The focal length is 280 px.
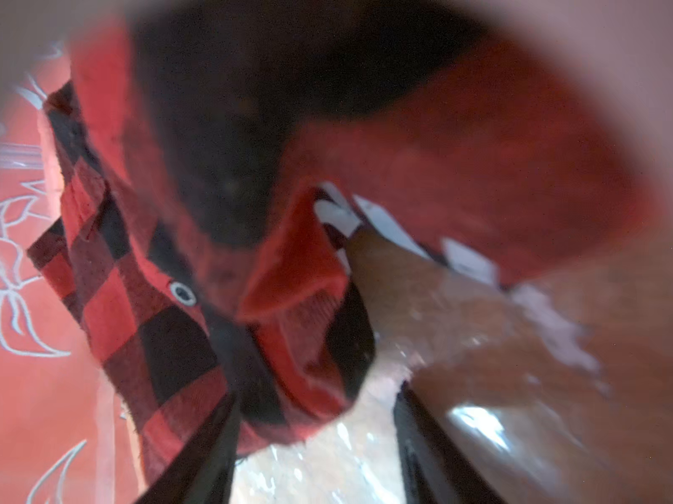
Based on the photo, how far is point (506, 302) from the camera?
0.075 m

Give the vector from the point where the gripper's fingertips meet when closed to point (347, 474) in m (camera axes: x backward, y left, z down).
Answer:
(-0.030, -0.010, 0.042)

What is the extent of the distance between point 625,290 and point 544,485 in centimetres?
5.0

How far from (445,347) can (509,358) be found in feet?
0.053

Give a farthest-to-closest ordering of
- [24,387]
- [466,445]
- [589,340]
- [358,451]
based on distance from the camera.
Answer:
1. [24,387]
2. [358,451]
3. [466,445]
4. [589,340]

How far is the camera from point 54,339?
520mm

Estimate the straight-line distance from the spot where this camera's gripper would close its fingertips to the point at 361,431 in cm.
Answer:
3.2

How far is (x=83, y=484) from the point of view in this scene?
500 millimetres

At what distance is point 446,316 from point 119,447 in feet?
2.440

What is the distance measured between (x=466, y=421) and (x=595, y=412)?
30 mm

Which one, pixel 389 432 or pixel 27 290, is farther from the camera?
pixel 27 290

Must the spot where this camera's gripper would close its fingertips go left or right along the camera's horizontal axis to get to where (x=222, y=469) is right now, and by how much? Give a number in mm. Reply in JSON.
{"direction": "left", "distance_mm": 27}

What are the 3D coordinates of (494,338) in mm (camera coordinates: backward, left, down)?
(-78, -41, 21)

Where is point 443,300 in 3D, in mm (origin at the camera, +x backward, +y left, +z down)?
(-86, -31, 13)

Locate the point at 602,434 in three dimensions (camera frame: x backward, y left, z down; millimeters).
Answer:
(-66, -58, 37)

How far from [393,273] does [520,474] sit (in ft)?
0.193

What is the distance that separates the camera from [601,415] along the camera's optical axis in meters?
0.066

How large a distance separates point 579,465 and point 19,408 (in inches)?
30.20

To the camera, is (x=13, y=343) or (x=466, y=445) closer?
(x=466, y=445)

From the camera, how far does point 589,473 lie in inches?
2.71

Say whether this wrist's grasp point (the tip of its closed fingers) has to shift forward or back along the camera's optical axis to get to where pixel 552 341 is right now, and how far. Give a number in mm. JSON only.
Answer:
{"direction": "back", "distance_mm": 26}

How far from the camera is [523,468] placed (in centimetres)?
7.8

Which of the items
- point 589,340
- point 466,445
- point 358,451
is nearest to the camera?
point 589,340

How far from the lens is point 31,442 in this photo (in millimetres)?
469

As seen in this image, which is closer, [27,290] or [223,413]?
[223,413]

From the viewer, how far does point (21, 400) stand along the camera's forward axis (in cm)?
47.2

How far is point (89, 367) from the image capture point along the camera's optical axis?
0.543m
